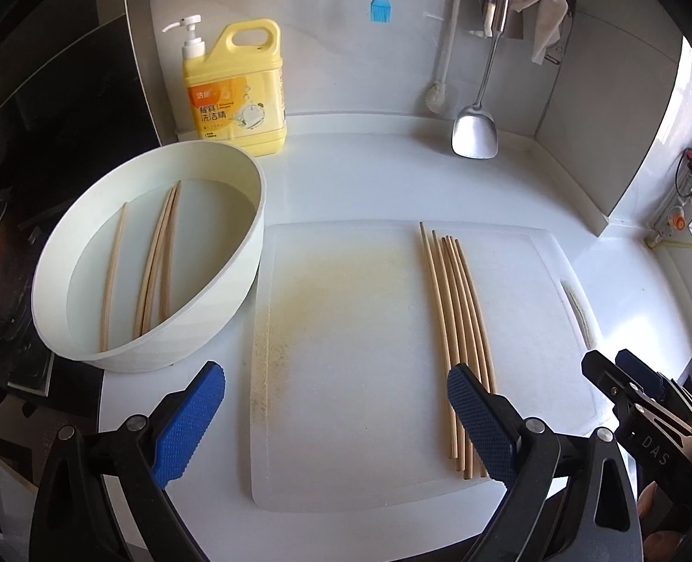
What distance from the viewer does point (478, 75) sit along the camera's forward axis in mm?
379

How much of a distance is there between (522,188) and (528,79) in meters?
0.255

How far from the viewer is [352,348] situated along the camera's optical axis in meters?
0.226

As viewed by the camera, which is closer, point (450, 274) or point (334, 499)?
point (334, 499)

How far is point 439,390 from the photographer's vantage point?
208mm

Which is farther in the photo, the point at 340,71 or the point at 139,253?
the point at 340,71

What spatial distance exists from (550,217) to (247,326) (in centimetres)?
47.0

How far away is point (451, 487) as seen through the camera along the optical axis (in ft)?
0.534

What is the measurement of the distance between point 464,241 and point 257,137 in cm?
32.2

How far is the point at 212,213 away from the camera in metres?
0.292

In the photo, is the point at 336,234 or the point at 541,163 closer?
the point at 336,234

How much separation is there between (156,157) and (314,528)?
17.20 inches

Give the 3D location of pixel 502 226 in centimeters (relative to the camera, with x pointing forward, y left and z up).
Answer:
(32.8, -20.5, 7.1)

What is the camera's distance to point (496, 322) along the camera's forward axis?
0.246 metres

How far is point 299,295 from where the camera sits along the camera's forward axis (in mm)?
252

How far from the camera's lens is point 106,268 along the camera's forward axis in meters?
0.240

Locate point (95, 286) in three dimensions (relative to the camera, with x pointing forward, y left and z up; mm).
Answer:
(225, 279, -5)

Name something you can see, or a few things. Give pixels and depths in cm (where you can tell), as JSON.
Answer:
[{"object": "black stove", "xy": [7, 234]}, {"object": "white brush", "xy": [443, 68], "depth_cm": 36.9}, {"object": "yellow dish soap bottle", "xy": [239, 91], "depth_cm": 30.1}, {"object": "blue silicone brush", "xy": [380, 9]}, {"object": "steel spatula", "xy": [475, 129], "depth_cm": 39.8}, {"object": "white basin", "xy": [243, 272], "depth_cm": 20.9}]
